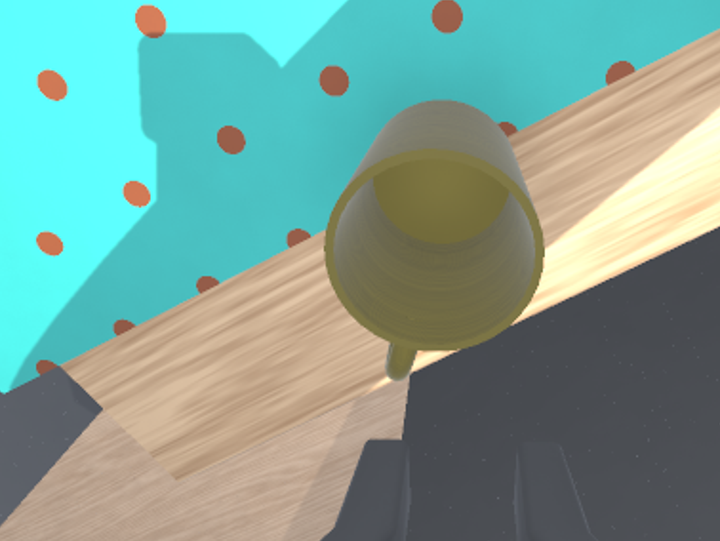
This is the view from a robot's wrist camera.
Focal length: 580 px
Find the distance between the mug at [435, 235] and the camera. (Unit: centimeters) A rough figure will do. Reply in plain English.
Looking through the camera, the mug at [435, 235] is about 28 cm away.
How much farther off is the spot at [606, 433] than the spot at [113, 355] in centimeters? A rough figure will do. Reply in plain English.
From the camera, the spot at [606, 433] is more distant than the spot at [113, 355] by 16 cm.
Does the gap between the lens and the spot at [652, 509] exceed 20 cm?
yep
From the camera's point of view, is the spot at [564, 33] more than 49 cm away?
nope
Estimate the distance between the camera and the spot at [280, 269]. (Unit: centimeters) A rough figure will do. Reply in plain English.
From where the picture was taken, the spot at [280, 269] is about 30 cm away.
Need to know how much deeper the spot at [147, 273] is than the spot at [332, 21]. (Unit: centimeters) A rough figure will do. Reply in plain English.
With the spot at [332, 21] set to zero depth, the spot at [147, 273] sits at 7 cm.
